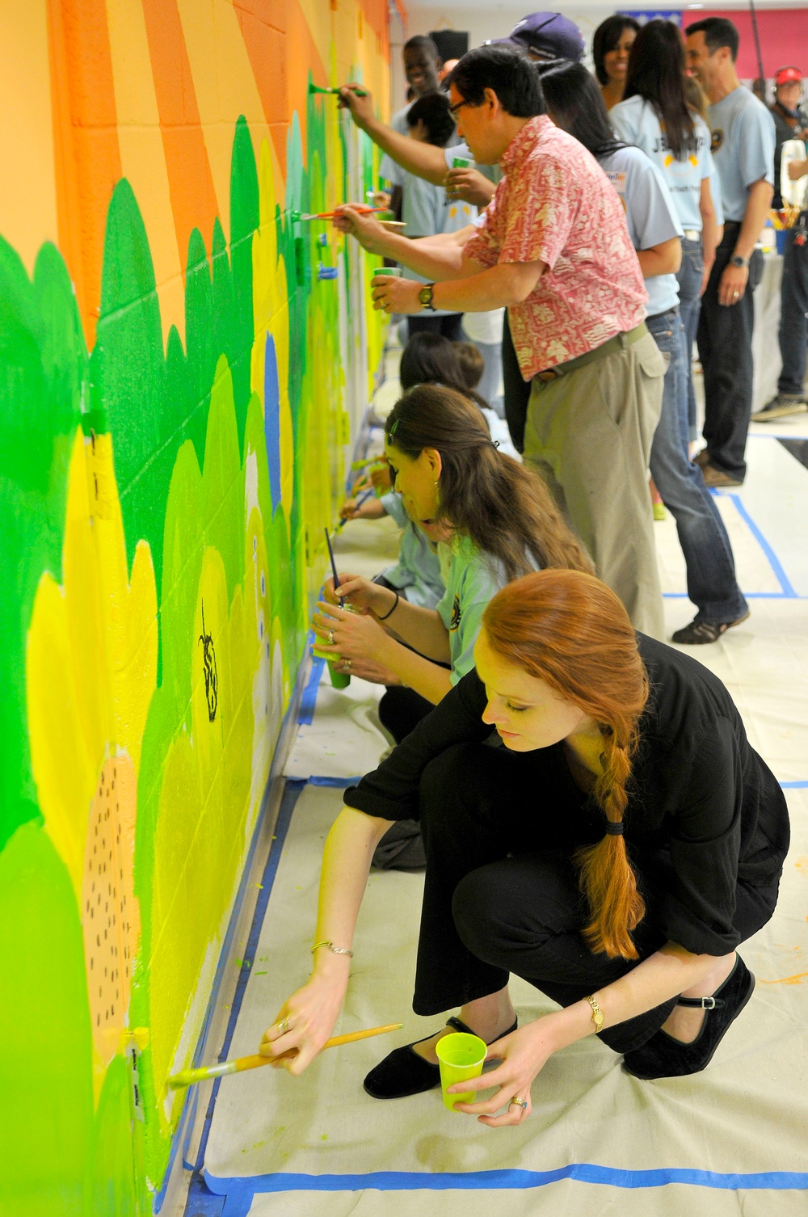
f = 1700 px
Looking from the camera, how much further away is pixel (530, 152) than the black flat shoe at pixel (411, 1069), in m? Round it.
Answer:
0.5
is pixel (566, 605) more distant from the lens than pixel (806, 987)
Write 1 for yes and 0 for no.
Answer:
0
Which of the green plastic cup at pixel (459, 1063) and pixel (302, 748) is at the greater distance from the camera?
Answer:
pixel (302, 748)
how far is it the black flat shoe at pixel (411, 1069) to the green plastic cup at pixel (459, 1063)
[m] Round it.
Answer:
0.2
